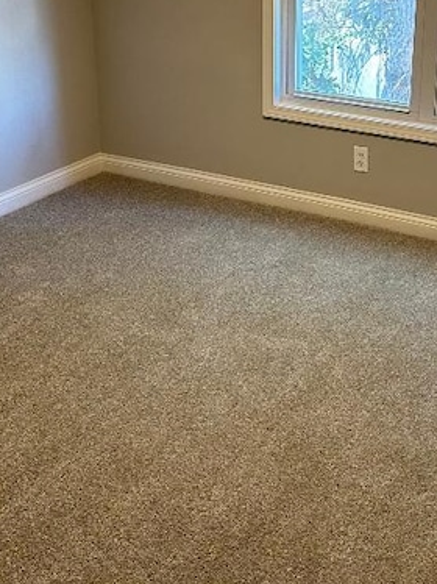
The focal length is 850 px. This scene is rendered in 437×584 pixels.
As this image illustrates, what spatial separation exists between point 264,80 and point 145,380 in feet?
5.29

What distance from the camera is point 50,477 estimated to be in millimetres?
2405

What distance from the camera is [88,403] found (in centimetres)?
268

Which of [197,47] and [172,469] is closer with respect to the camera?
[172,469]

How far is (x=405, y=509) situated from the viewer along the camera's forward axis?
2.24m

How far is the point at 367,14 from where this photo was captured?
3492 mm

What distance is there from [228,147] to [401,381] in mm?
1694

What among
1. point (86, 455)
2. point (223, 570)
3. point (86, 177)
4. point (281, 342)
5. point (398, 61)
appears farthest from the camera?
point (86, 177)

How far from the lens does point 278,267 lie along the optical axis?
11.2 feet

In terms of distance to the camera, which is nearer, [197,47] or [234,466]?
[234,466]

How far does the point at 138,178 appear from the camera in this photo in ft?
14.3

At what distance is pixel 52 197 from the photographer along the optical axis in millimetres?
4149

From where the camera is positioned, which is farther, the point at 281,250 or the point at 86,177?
the point at 86,177

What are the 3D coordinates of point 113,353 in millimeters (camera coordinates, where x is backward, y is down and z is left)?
(-2915, 194, 344)

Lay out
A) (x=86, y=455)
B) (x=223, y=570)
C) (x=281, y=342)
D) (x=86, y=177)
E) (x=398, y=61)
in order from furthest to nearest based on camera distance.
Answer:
1. (x=86, y=177)
2. (x=398, y=61)
3. (x=281, y=342)
4. (x=86, y=455)
5. (x=223, y=570)

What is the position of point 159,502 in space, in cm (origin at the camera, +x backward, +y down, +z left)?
(-230, 52, 14)

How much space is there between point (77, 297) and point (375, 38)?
1.65m

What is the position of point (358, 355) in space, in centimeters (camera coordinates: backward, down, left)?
(-286, 21, -47)

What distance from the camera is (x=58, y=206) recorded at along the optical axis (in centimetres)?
405

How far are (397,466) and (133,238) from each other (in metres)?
1.73

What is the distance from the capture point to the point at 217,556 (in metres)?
2.13

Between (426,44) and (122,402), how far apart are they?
1891 millimetres

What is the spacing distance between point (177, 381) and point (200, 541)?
665mm
